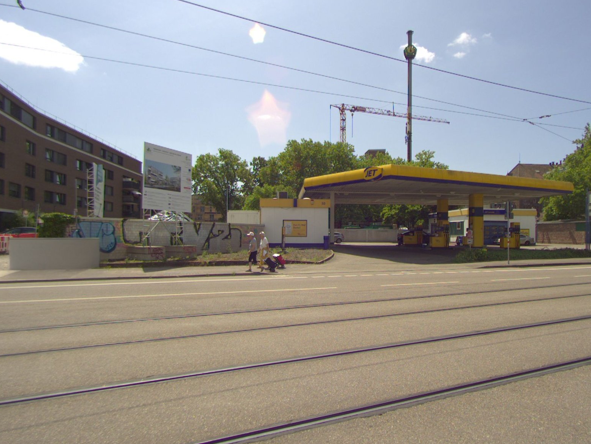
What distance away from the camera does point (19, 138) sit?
4827 cm

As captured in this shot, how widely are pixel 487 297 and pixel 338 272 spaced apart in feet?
20.1

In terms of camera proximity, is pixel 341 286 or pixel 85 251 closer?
pixel 341 286

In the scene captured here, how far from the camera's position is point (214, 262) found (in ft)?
55.6

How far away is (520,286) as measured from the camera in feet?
33.4

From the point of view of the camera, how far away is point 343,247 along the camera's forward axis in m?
26.6

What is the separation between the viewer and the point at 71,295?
845 centimetres

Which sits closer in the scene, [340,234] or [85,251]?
[85,251]

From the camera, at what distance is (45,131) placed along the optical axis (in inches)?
2160

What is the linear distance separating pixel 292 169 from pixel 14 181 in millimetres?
39602

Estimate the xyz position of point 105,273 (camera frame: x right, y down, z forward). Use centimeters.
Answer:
(-665, 172, 1338)

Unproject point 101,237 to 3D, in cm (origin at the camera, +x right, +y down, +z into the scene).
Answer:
(-875, 68, 1732)

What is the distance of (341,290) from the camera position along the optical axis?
9282 mm

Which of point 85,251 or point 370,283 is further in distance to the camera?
point 85,251

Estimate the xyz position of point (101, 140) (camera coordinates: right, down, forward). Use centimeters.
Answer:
(-3567, -1436, 7045)

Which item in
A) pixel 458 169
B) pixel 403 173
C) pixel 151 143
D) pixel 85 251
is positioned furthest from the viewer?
pixel 458 169

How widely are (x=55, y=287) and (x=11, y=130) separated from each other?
47.8 meters

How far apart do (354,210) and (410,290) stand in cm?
5874

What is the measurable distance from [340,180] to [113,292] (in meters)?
19.8

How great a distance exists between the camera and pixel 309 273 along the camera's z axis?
13.6 meters

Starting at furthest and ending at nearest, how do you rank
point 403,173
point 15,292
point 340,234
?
point 340,234, point 403,173, point 15,292

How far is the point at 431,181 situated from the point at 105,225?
21676mm

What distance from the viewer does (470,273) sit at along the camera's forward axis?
13.2 metres
